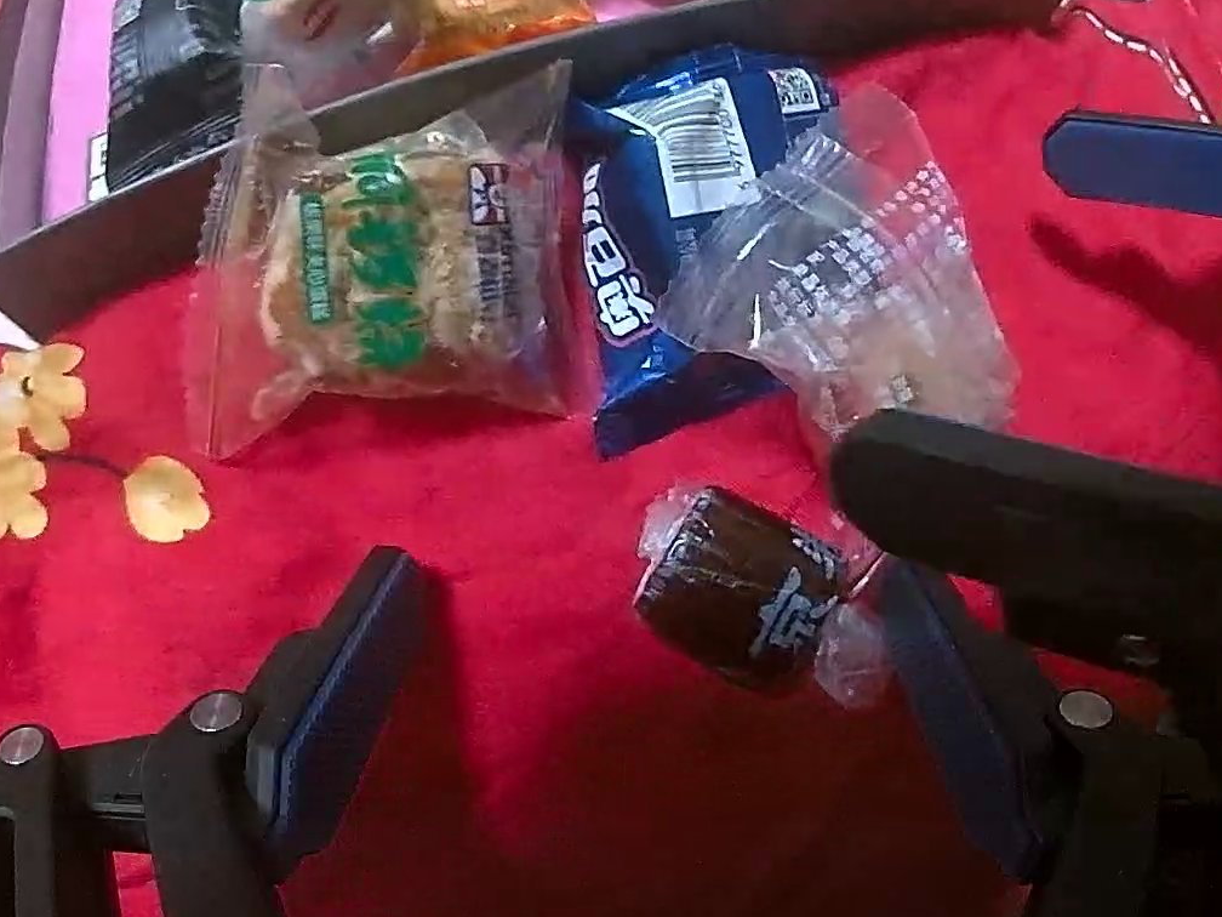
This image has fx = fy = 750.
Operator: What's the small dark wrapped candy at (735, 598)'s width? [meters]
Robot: Approx. 0.035 m
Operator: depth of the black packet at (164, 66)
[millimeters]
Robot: Approx. 127 mm
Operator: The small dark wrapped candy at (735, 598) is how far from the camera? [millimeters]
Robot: Approx. 116 mm
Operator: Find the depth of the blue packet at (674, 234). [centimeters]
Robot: Approx. 12.7 cm
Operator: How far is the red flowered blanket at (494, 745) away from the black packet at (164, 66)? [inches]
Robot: Approx. 5.9 in
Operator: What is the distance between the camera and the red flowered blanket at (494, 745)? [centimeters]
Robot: Approx. 10.9 cm
